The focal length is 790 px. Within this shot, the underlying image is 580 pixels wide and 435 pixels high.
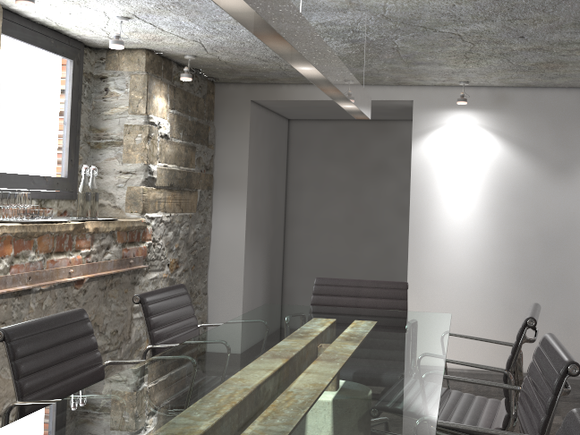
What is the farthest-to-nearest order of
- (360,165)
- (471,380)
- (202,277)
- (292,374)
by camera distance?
(360,165)
(202,277)
(471,380)
(292,374)

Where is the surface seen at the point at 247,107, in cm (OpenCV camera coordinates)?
(-34, -87, 633)

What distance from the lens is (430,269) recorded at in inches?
237

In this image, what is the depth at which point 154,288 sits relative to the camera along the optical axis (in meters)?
5.29

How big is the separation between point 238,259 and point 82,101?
1.91 m

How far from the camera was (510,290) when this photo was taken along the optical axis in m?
5.89

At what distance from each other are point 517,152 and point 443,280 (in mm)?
1123

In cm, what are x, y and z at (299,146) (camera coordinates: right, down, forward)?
(9, -69, 763)

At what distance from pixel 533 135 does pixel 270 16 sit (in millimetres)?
4388

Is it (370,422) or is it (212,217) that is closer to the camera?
(370,422)

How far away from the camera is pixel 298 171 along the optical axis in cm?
763

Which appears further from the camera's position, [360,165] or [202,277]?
[360,165]

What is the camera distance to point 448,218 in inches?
236

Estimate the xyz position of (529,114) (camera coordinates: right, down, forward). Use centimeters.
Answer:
(181, -78, 585)

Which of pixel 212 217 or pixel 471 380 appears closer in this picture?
pixel 471 380

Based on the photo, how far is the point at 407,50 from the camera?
4701mm

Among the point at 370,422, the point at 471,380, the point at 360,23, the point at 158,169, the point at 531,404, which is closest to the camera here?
the point at 370,422

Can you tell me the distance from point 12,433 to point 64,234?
2461mm

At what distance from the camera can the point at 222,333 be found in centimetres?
304

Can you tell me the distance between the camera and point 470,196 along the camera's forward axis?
5951 millimetres

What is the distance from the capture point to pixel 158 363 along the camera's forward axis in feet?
8.05

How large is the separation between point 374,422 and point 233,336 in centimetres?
121

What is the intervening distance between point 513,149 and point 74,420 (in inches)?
185
